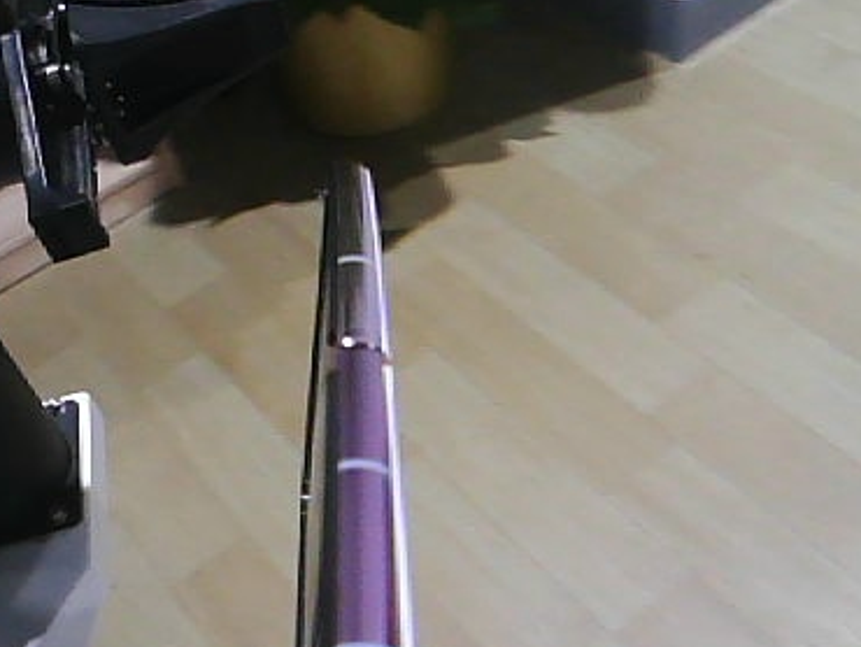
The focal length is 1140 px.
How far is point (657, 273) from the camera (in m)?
1.640
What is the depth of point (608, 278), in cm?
165.3
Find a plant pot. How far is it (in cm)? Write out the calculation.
Pixel: (368, 75)
Edges: (285, 70), (447, 70)
Size in pixels = 447 - 285 = 162 px
True size ≈ 26.7 cm
Distance = focal length · true size / size in pixels = 1140 · 26.7 / 162 = 187.9 cm
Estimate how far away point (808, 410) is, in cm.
144.7
